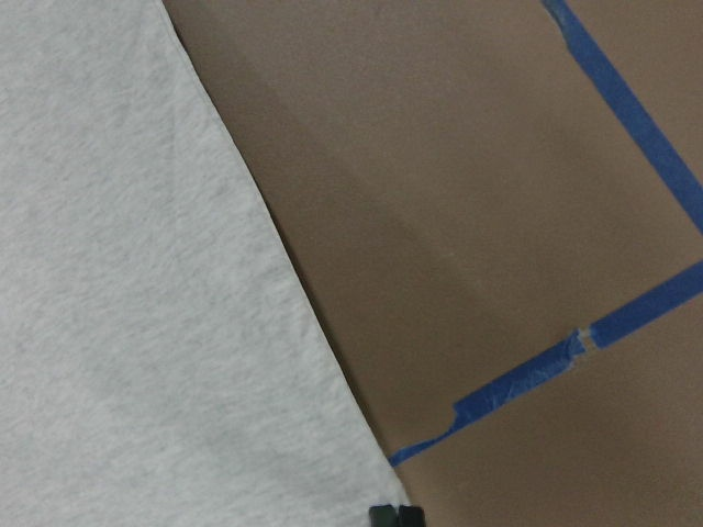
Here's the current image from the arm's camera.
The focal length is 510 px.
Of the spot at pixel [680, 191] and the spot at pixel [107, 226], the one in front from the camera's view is the spot at pixel [680, 191].
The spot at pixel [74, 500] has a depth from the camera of two hundred thirty millimetres.
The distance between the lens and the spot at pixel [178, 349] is two hundred twenty-seven millimetres.
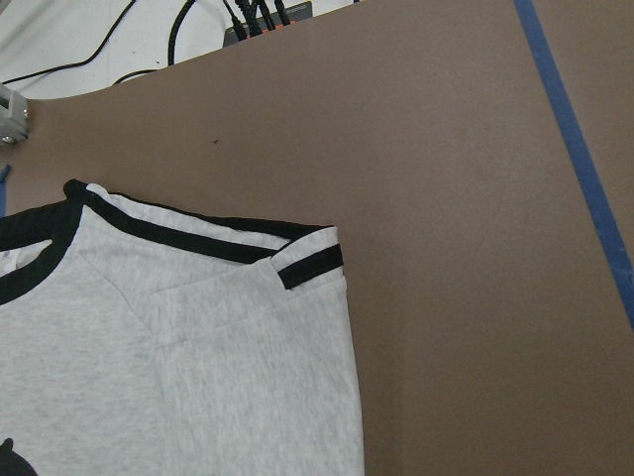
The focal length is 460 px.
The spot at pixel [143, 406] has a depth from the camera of two hundred seventy millimetres.
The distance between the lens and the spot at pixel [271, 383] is two hundred fifty-two millimetres.
